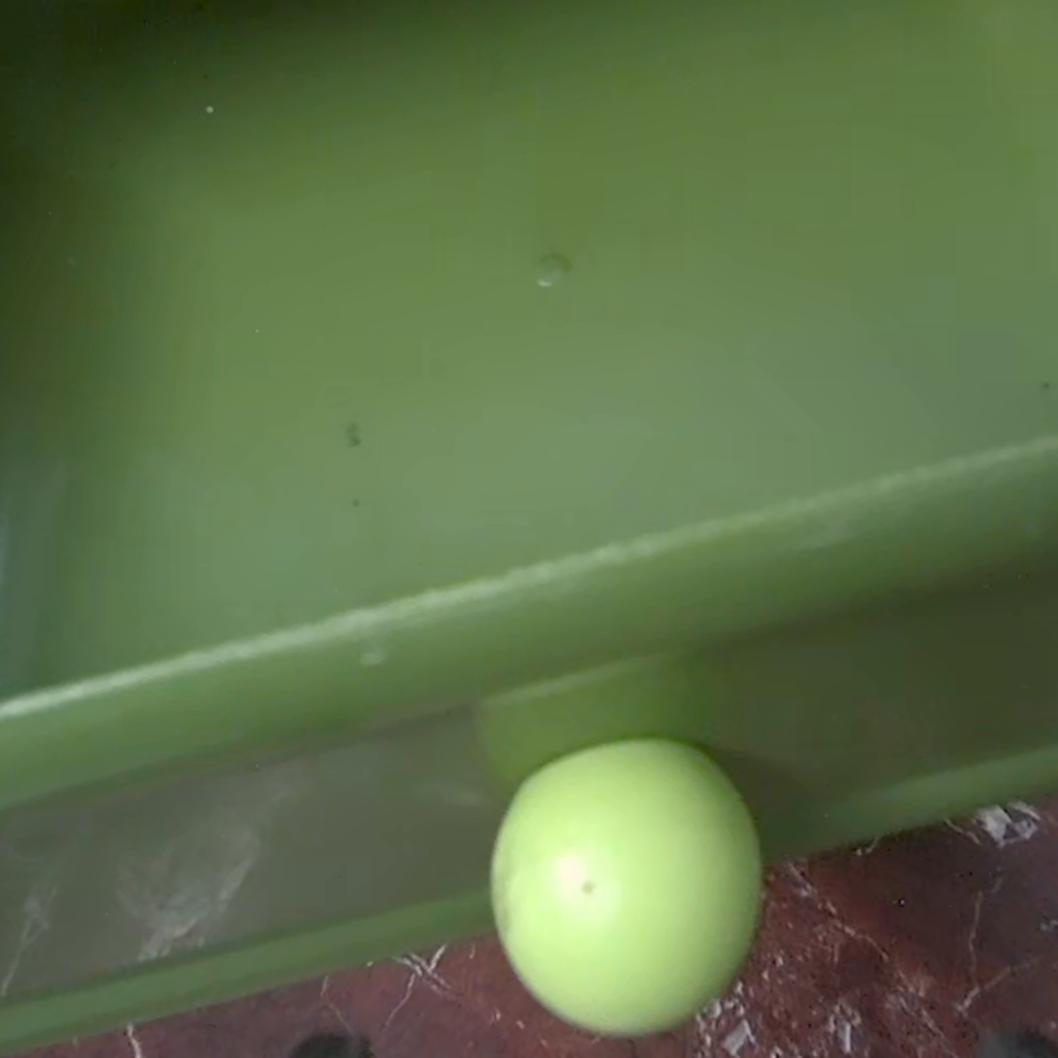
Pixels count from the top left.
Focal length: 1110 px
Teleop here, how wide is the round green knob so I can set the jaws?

22 millimeters

